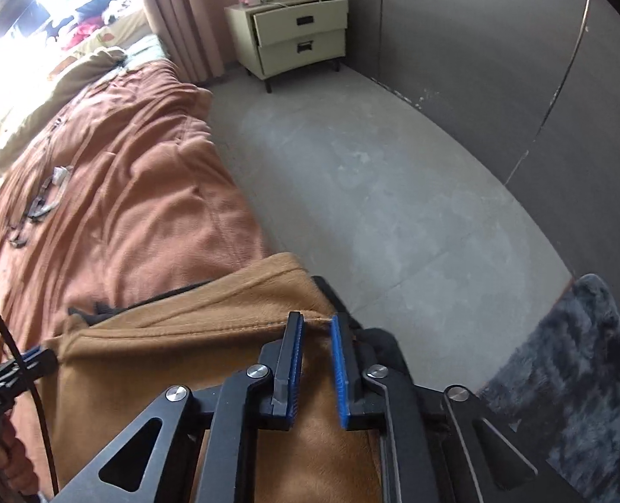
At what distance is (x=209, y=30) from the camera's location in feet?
3.044

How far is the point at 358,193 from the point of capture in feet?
2.837

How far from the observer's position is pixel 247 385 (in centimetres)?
7.5

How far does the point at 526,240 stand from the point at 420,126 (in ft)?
2.094

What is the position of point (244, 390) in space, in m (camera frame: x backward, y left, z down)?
(-0.073, 0.020, 0.041)

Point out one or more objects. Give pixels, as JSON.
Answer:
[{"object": "cream nightstand", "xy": [295, 36]}, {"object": "dark fluffy rug", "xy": [581, 377]}, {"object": "tan garment", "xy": [183, 351]}]

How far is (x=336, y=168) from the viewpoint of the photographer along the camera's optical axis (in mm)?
927

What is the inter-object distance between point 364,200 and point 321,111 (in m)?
0.536

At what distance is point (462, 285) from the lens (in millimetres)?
689

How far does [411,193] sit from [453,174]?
0.707 ft

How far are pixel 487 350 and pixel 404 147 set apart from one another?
77.2cm

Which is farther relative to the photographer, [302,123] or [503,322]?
[302,123]

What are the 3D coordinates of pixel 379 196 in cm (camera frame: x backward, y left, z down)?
(-85.3, -22.4, -17.8)

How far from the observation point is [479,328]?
2.042ft

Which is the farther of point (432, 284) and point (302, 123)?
point (302, 123)

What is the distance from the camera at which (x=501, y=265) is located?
2.296 ft

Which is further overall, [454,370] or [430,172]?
[430,172]

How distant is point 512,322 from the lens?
0.613 m
